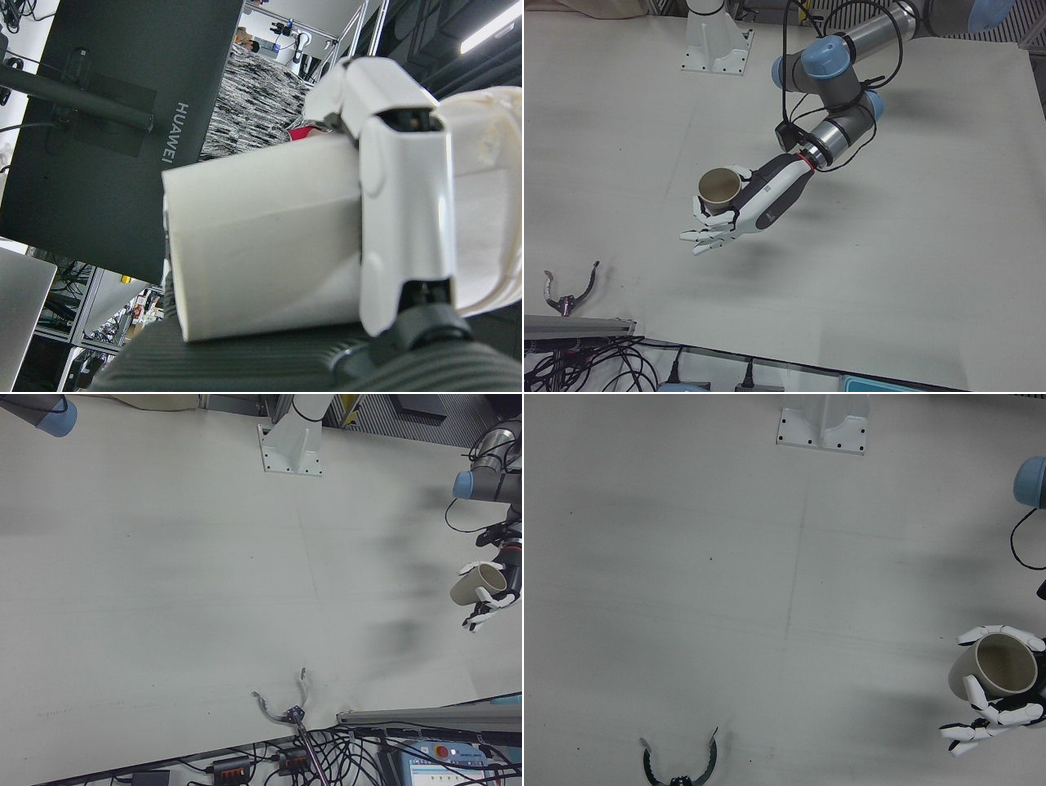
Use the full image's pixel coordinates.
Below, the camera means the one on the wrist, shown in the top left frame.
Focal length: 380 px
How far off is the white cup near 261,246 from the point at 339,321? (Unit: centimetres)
Straight line: 3.1 cm.
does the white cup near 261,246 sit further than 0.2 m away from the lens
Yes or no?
no
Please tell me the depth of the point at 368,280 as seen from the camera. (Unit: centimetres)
It's roughly 8.8 cm from the lens.
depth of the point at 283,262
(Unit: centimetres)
Roughly 9.7 cm from the viewpoint.
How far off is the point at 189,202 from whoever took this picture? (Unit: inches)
Approximately 3.9 in.
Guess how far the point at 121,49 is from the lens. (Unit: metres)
It's 0.657 m away.
